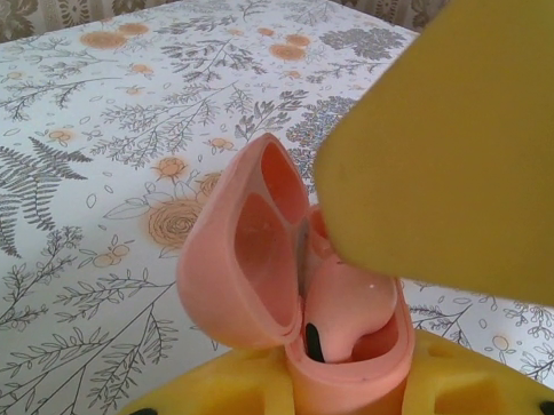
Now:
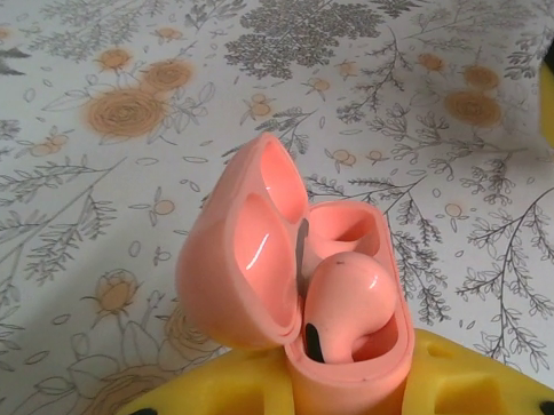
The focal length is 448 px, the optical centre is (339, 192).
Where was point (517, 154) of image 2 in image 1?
hidden
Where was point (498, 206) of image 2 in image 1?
[542, 340]
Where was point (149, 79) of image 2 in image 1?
[204, 190]
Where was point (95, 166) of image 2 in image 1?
[156, 280]
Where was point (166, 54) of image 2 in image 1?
[219, 164]
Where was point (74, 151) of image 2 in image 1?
[135, 263]
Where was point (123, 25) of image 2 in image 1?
[178, 133]
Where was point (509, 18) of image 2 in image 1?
hidden
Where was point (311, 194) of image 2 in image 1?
hidden
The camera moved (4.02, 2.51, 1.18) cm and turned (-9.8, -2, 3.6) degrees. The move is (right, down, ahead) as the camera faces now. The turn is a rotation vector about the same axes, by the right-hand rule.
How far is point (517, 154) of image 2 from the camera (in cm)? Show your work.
Match in image 1: hidden, so can't triangulate
Depth ≈ 27.7 cm
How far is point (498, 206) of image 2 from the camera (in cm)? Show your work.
Match in image 1: (542, 340)
Lens distortion: small
Without the rotation = (542, 340) rotated by (9.8, 2, -3.6) degrees = (559, 248)
Parallax in x = 559 − 498 = 61 px
Pixels from centre = 559 − 339 = 220 px
Depth = (focal length × move right − pixels from centre × move ahead) / parallax = (448 × 4.02 − 220 × 1.18) / 61 = (1800.96 − 259.6) / 61 = 1541.36 / 61 = 25.3 cm
